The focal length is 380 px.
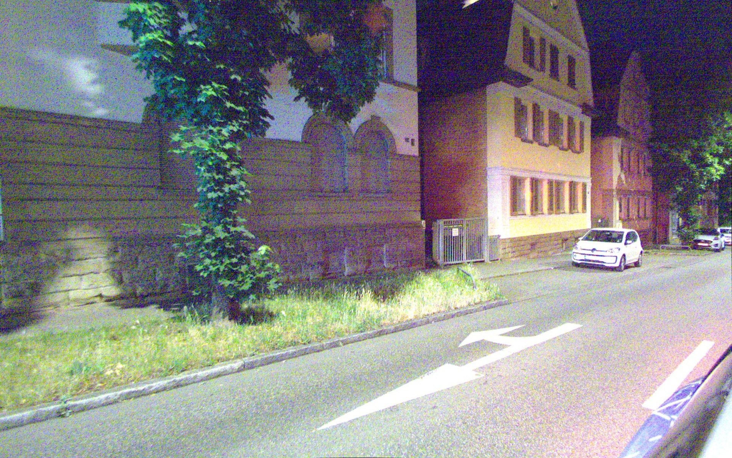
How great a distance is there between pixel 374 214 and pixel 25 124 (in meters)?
7.18

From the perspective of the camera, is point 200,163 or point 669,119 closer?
point 200,163

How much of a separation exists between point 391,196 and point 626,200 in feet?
70.5

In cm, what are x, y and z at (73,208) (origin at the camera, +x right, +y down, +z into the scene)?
(-461, -24, 607)

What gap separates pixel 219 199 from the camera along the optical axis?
4.85 metres

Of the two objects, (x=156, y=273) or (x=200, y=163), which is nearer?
(x=200, y=163)

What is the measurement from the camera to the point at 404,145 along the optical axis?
36.2 ft

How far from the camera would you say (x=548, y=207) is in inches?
680

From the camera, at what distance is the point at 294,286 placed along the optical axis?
8237mm

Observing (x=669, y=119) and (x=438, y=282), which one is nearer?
(x=438, y=282)

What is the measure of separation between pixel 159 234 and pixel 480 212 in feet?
39.7

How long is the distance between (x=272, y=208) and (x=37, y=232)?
13.0ft

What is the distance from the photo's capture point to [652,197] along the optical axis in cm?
2845

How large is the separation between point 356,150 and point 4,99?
6651 mm

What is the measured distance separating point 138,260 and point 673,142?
1142 inches

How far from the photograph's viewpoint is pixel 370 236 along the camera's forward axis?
10092 mm

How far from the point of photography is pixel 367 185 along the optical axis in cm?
1033

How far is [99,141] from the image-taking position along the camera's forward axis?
628 centimetres

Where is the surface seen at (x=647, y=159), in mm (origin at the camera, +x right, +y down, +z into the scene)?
(21058, -4618, 27793)

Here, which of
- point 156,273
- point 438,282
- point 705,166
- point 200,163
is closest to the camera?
point 200,163

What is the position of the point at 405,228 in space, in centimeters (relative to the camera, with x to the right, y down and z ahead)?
(130, 9, 1099)

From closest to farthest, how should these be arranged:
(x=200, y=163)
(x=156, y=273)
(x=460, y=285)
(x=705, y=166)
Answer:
(x=200, y=163), (x=156, y=273), (x=460, y=285), (x=705, y=166)

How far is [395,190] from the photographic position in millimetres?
10835
